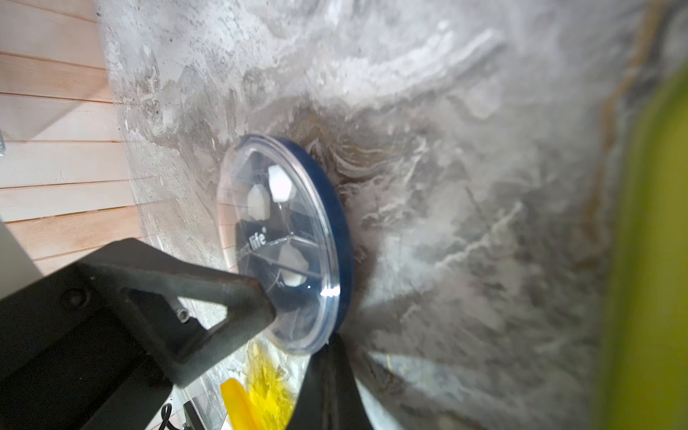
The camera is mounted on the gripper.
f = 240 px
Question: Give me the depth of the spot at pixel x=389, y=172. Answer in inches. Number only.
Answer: 2.6

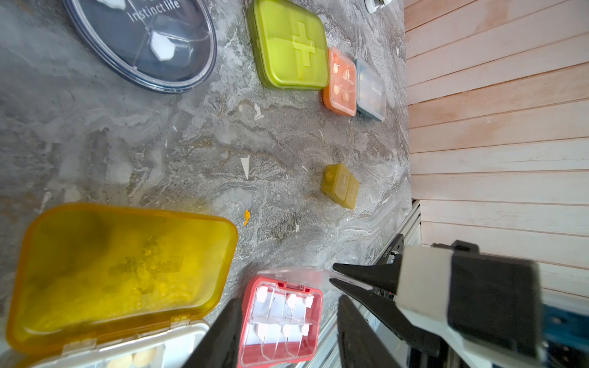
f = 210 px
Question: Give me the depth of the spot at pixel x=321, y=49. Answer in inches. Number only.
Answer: 8.8

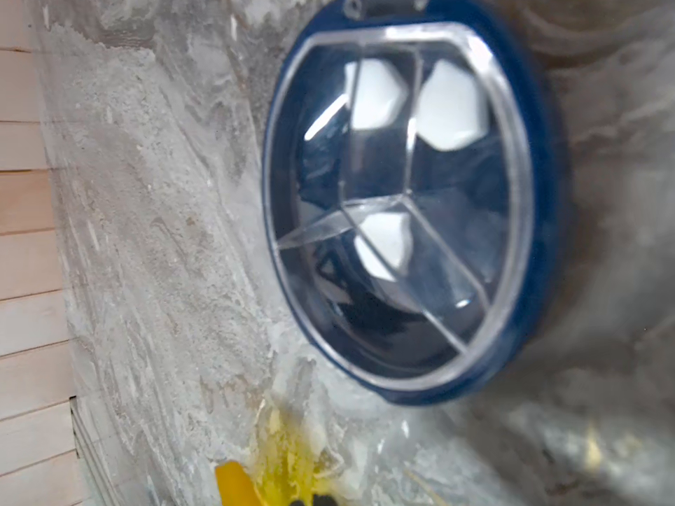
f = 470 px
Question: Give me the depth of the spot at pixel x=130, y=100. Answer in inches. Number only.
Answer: 9.4

